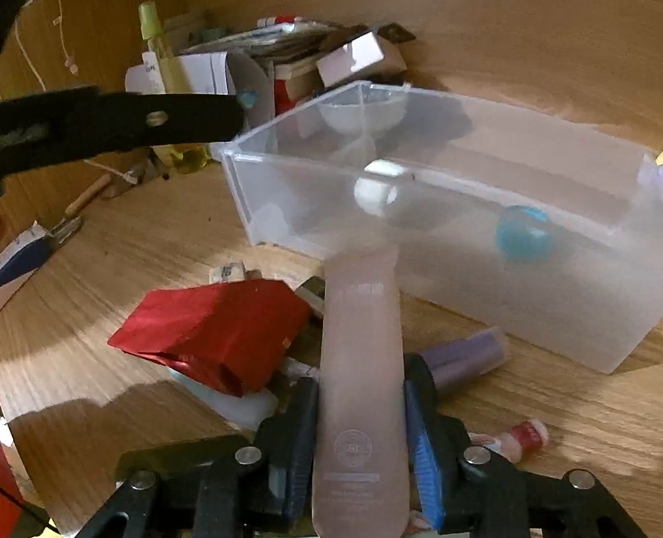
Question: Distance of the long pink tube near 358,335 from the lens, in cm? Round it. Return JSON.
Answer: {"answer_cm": 13}

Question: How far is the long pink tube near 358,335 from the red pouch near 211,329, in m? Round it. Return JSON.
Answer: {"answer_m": 0.07}

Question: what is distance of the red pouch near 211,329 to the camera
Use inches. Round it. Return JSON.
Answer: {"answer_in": 6}

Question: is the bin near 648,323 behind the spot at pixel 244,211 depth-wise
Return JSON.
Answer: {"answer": false}

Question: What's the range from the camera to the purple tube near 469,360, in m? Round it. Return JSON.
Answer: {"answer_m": 0.14}

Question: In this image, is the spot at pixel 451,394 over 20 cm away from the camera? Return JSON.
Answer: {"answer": false}

